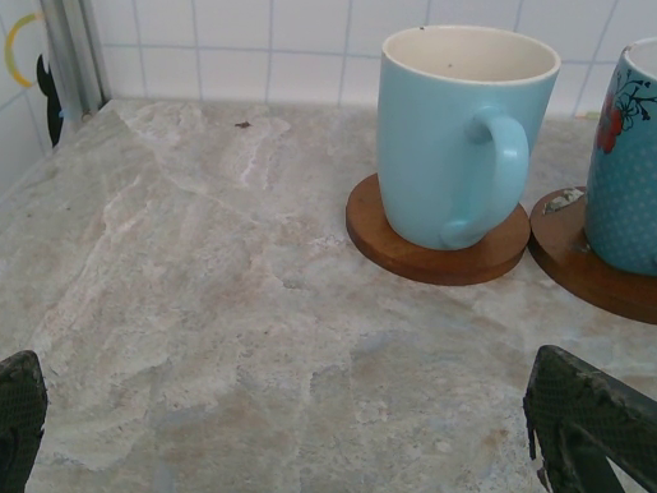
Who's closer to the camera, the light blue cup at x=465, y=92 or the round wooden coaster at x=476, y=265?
The light blue cup
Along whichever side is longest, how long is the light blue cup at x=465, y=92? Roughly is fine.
About 121 mm
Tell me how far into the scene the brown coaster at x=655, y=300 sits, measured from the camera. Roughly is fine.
About 248 mm
